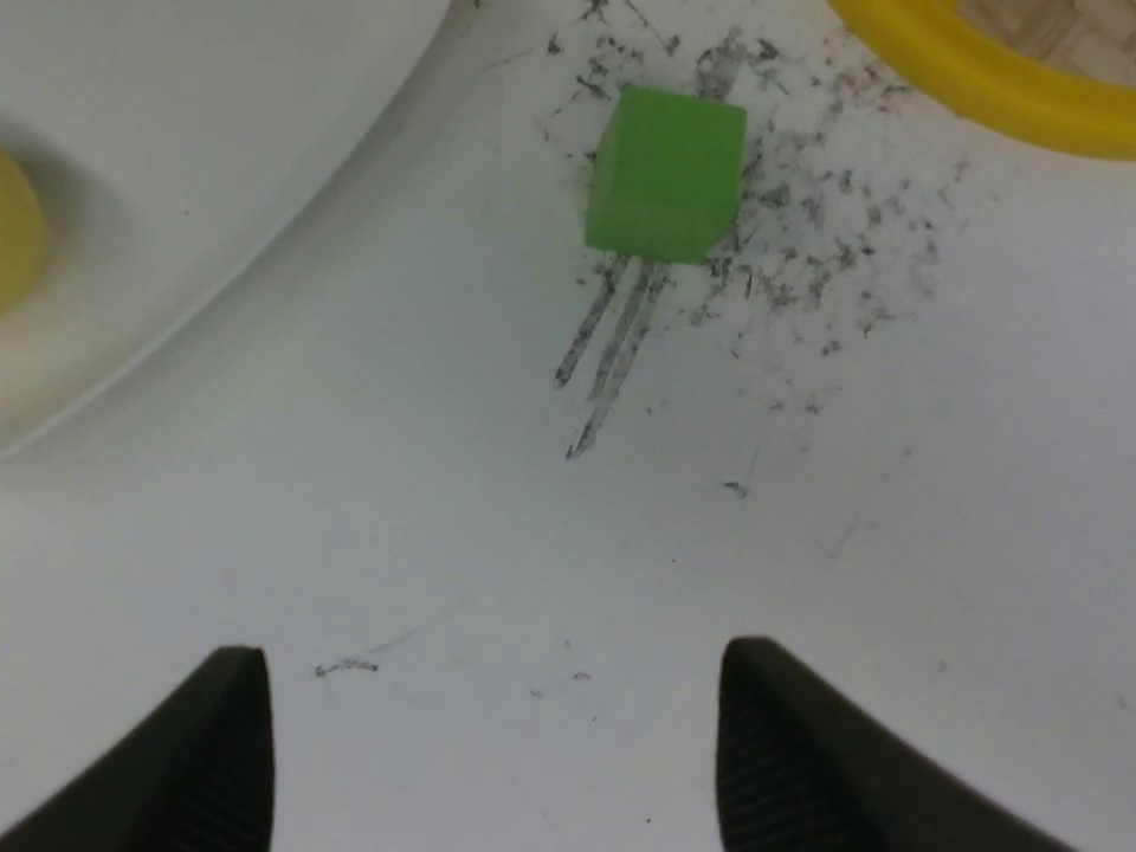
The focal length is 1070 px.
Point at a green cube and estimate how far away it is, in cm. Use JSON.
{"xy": [665, 193], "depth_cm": 29.1}
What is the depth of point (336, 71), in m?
0.32
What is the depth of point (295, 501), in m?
0.30
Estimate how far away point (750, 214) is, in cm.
32.9
